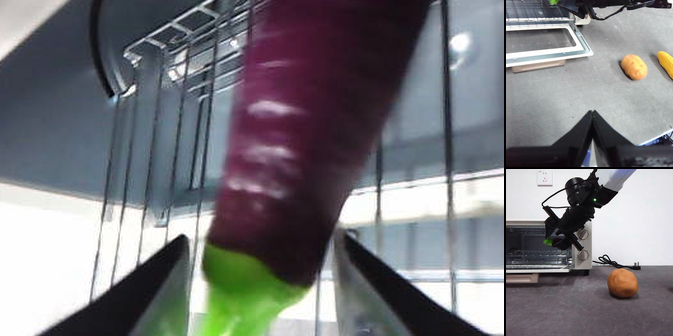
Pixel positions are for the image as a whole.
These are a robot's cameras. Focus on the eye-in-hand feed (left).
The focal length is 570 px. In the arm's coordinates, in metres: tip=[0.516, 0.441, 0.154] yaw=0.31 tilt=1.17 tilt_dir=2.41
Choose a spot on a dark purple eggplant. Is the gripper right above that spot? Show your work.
Dark purple eggplant: pixel (326, 75)
Going straight down, the gripper lands at: (265, 247)
Offset right in the picture ≈ 0.035 m
Offset up in the picture ≈ 0.023 m
Picture right, in the arm's axes = (cos(yaw), sin(yaw)) = (cos(0.31), sin(0.31)) = (0.952, 0.305)
Picture up, in the arm's axes = (-sin(yaw), cos(yaw)) = (-0.305, 0.952)
Move = offset right × picture right + offset up × picture up = 0.035 × (0.952, 0.305) + 0.023 × (-0.305, 0.952) = (0.026, 0.033) m
Target = tip + move = (0.516, 0.441) + (0.026, 0.033) = (0.542, 0.474) m
Distance to move = √(0.026² + 0.033²) = 0.042 m
Lined up (within 0.02 m)? 0.042 ≥ 0.02, so no
